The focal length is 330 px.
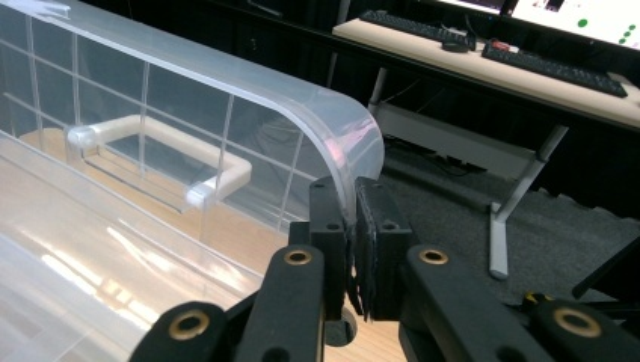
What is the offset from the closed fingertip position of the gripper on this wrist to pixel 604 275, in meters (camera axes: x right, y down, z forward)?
(0.826, 0.269, 0.841)

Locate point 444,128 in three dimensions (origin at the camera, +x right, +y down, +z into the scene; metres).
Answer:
(0.580, -0.242, 1.519)

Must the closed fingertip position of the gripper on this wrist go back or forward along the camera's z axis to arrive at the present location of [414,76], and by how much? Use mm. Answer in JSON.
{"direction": "forward", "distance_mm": 810}

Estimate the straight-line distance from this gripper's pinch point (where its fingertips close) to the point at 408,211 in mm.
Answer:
1539

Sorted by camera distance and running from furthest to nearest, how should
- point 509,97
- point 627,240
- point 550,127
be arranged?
point 627,240 → point 550,127 → point 509,97

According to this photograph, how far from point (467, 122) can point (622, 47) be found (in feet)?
2.283

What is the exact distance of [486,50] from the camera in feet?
3.772

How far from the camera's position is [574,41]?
123.6 cm

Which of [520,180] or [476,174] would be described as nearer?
[520,180]

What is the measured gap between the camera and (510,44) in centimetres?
130.5

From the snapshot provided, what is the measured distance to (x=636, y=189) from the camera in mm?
1720

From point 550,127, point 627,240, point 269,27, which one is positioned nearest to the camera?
point 269,27

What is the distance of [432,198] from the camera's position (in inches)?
66.82

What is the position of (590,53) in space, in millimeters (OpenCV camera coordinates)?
(1032, -485, 1238)

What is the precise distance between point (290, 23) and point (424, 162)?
48.99 inches

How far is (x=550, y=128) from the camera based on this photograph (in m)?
1.446

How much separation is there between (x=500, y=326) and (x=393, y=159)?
1.940 m

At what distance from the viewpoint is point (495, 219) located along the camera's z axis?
1584mm

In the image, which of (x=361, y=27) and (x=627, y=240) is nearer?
(x=361, y=27)

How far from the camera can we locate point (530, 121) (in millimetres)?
1603

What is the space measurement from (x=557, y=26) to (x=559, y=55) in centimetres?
13.4

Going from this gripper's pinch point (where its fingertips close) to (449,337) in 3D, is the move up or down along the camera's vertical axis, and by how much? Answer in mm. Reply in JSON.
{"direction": "down", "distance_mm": 19}

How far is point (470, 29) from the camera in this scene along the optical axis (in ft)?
4.289

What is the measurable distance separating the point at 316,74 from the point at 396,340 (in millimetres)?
1858

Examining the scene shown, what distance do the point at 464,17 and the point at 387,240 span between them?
1.515 meters

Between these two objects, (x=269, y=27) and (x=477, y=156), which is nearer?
(x=269, y=27)

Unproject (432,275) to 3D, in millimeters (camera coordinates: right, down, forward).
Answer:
(23, 19, 66)
